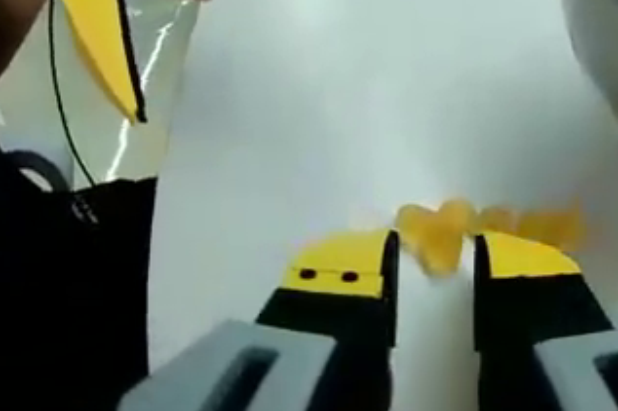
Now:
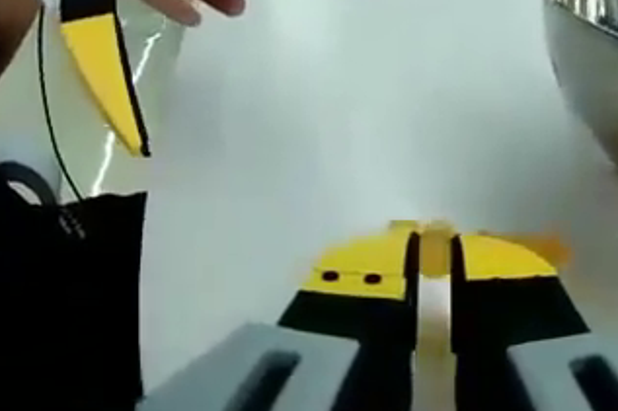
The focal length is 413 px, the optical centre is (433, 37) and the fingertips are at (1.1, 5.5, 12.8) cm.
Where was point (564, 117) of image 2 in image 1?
[584, 94]
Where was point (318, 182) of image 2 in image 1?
[334, 164]
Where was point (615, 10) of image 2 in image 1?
out of view
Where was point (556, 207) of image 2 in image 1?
[576, 186]
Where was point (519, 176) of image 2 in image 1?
[539, 155]
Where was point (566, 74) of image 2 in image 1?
[583, 45]
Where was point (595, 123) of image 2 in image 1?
[614, 94]
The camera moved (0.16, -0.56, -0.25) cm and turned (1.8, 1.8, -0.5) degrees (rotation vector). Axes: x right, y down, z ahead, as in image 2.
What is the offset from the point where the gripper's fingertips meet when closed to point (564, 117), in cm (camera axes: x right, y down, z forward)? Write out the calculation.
Same point in image 1: (584, 94)
Lens distortion: small
Without the rotation = (584, 94) rotated by (-1.8, -1.8, 0.5) degrees = (570, 108)
Parallax in y = 108 - 117 = -9 px, too small to triangulate
Estimated depth: about 24.3 cm
Right of the camera: about 8.1 cm
Down from the camera: about 5.0 cm
From the fingertips = (right, down, depth) - fingertips = (8.1, 5.0, 24.3) - (1.1, 5.5, 12.8) = (7.0, -0.5, 11.5) cm
Between the fingers? no
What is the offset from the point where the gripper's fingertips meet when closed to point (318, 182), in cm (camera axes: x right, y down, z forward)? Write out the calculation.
Same point in image 1: (334, 164)
Lens distortion: too large to triangulate
Estimated depth: about 17.7 cm
Right of the camera: about -5.3 cm
Down from the camera: about 6.7 cm
From the fingertips = (right, down, depth) - fingertips = (-5.3, 6.7, 17.7) - (1.1, 5.5, 12.8) = (-6.4, 1.2, 4.9) cm
Between the fingers? no
